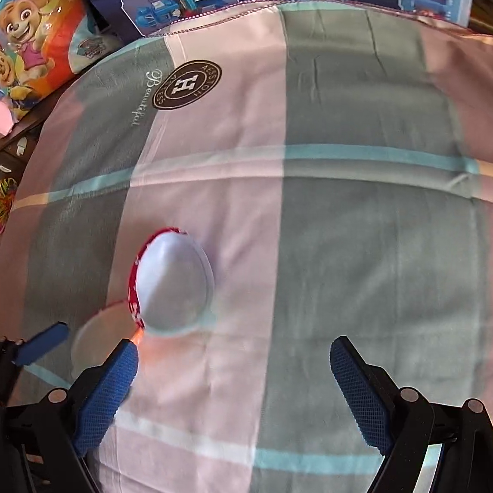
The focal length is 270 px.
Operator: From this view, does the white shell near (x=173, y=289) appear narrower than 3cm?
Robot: no
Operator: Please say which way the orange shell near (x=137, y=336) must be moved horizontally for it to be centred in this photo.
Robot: right
